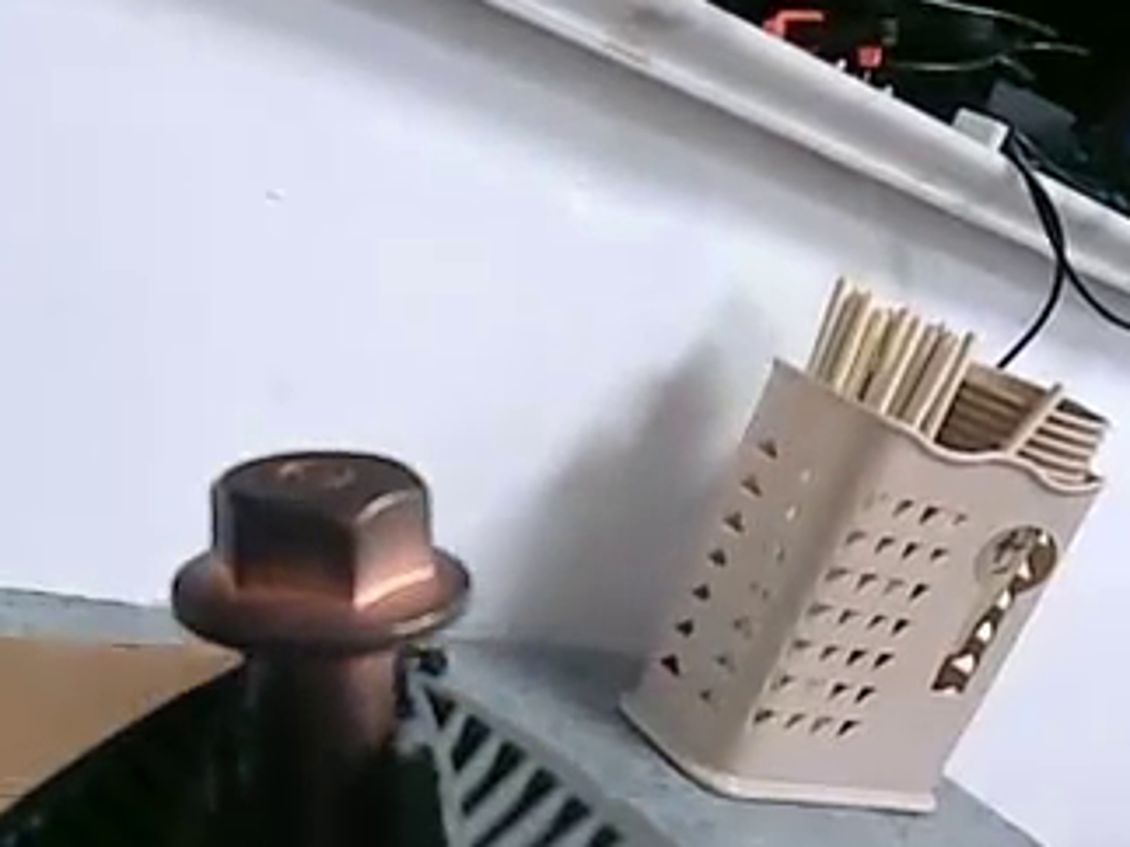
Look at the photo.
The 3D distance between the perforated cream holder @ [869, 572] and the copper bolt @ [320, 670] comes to 20.4in.
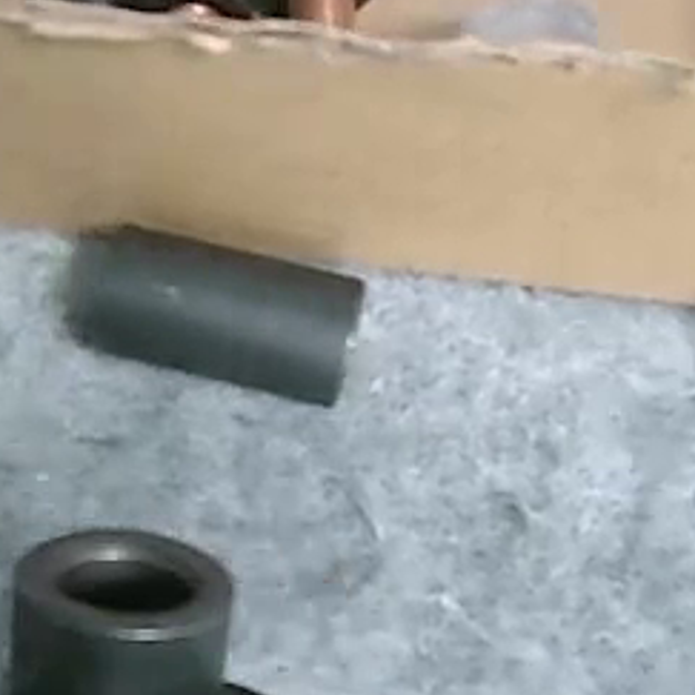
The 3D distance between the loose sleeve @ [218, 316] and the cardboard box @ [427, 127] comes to 1.4in.
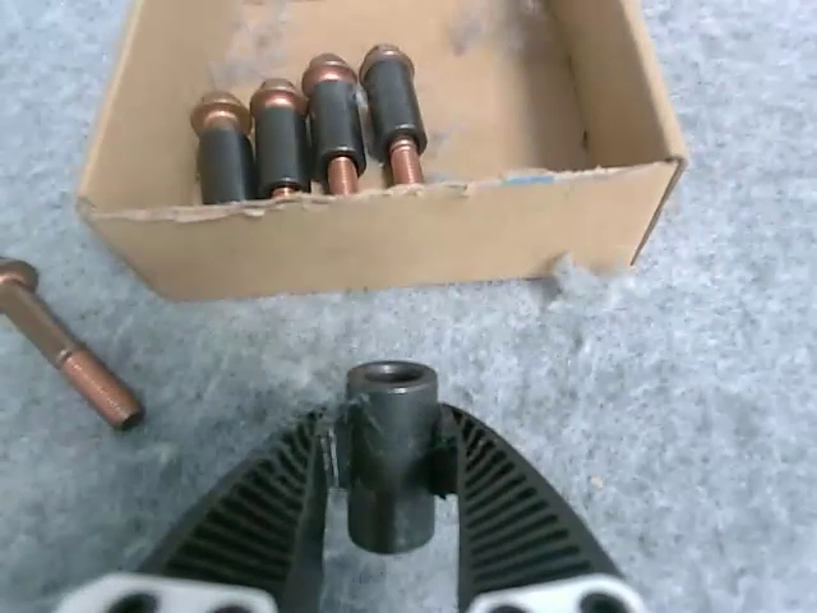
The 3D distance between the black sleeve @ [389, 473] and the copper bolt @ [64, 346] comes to 4.6in.
